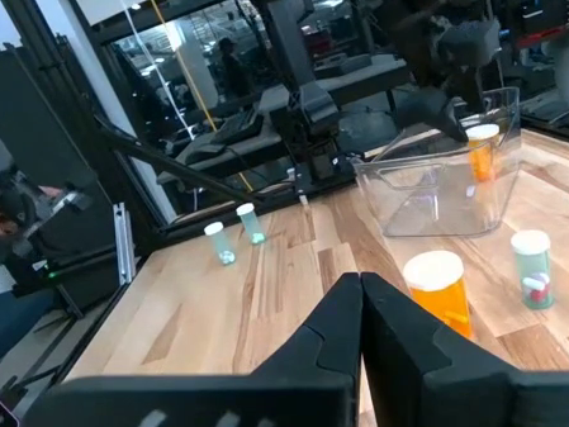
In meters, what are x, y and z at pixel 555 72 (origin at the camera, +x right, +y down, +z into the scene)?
(1.923, -1.001, 2.712)

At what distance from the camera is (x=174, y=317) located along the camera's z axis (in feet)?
1.73

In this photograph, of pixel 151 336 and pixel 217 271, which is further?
pixel 217 271

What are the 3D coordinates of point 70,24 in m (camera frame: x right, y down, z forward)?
(-1.642, -1.458, 3.325)

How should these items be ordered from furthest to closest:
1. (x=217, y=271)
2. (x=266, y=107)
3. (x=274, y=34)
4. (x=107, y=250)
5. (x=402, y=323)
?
(x=266, y=107) → (x=107, y=250) → (x=274, y=34) → (x=217, y=271) → (x=402, y=323)

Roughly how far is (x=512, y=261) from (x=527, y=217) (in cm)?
8.8

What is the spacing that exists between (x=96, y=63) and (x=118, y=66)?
0.807ft

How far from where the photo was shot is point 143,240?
78.7 cm

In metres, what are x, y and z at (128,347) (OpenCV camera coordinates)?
(-0.183, 0.159, 0.501)

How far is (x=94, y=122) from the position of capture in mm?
711

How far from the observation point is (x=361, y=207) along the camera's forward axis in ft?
2.08

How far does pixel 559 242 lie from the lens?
376 millimetres

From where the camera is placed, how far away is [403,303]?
8.1cm

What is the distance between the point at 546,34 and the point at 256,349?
7.836ft

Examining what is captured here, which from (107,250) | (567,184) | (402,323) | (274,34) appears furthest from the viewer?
(107,250)

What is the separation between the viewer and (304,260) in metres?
0.54

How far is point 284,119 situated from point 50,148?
2671 mm

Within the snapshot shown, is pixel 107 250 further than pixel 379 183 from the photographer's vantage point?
Yes

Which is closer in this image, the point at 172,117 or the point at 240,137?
the point at 240,137

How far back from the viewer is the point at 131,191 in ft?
2.48

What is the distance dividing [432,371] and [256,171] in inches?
43.90

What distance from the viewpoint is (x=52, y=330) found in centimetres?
263.3

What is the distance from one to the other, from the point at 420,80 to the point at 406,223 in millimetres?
197
